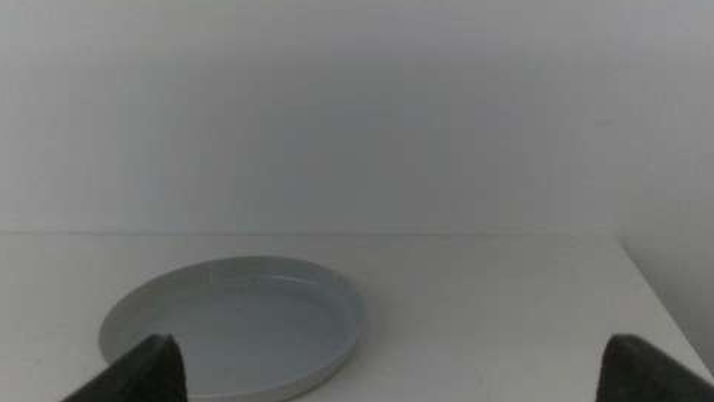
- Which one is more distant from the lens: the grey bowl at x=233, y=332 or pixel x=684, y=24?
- That would be pixel x=684, y=24.
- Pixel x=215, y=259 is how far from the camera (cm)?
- Roughly 61.9 centimeters.
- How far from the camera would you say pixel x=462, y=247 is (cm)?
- 64.6 centimeters.
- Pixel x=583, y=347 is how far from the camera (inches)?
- Somewhere near 19.1 inches.
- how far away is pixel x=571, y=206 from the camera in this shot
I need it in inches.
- Approximately 25.6 inches.
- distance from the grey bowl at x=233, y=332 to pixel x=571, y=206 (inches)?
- Best guess: 13.6 inches.
